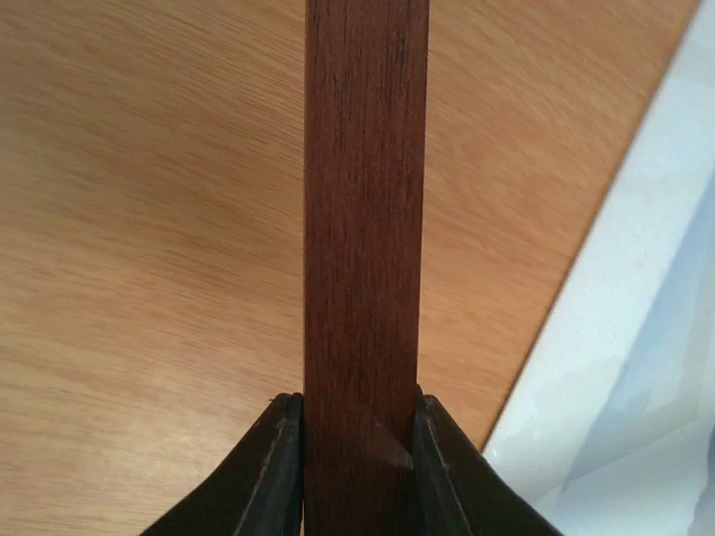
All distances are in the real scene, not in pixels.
Pixel column 79, row 432 and pixel column 457, row 198 sit about 6.4 in from each other.
Pixel column 581, row 488 appears at a camera distance of 8.4 in.
Along the camera's viewing axis, pixel column 570, row 49 is 7.4 in out.
Depth comparison of pixel column 161, row 384 and pixel column 464, row 203: the farther is pixel column 464, row 203.
Measured from the camera, pixel column 665, row 384 sits behind pixel column 79, row 432 by 2.9 in.
Looking through the camera, pixel column 457, row 198 is about 7.1 in away.
